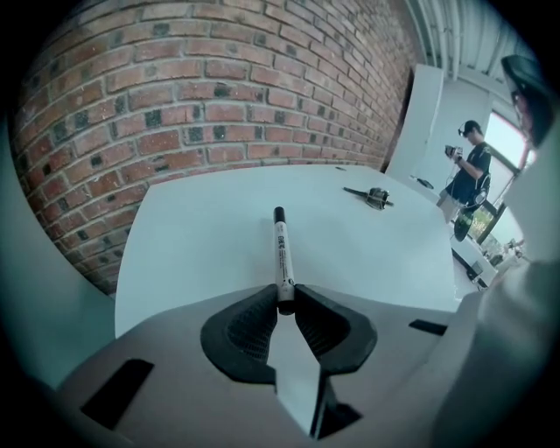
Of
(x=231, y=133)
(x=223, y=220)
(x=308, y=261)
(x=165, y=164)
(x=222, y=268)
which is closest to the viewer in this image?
(x=222, y=268)

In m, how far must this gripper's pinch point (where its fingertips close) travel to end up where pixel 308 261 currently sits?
0.06

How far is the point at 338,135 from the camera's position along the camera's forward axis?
553 millimetres

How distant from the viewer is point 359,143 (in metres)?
0.69

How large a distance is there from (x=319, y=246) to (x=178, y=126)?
1.361 ft

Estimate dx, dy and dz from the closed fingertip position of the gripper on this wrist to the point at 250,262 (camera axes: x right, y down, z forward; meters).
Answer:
(-0.046, -0.005, 0.042)

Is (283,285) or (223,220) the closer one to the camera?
(283,285)

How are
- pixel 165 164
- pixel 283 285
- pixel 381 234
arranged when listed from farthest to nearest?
pixel 165 164, pixel 381 234, pixel 283 285

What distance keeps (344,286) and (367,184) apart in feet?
1.58

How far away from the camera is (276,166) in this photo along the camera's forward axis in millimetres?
454

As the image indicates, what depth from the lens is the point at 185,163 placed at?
0.29 metres

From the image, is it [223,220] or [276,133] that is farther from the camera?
[276,133]

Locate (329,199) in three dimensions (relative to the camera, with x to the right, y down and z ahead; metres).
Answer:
(0.112, -0.057, 0.308)

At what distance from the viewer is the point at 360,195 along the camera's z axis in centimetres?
35.2

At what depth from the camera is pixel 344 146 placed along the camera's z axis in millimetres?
630

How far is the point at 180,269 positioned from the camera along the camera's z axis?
0.13 meters

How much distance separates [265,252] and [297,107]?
489mm

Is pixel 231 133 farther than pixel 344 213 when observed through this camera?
Yes

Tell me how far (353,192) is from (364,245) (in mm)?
220

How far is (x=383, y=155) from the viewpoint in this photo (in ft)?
3.33

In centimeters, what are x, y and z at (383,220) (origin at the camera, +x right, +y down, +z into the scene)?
(23.8, -0.6, 27.0)

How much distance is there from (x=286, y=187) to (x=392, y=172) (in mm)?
1372

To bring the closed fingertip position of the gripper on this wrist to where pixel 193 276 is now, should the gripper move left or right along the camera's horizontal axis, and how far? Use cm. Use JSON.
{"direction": "left", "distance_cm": 10.7}

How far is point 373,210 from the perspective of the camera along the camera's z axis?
0.30 meters

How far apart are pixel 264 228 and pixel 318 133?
1.682 ft

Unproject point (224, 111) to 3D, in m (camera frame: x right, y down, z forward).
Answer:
(-0.155, -0.295, 0.273)

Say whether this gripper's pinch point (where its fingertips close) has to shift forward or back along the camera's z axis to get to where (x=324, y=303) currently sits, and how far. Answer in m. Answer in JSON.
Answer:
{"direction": "back", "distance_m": 0.040}
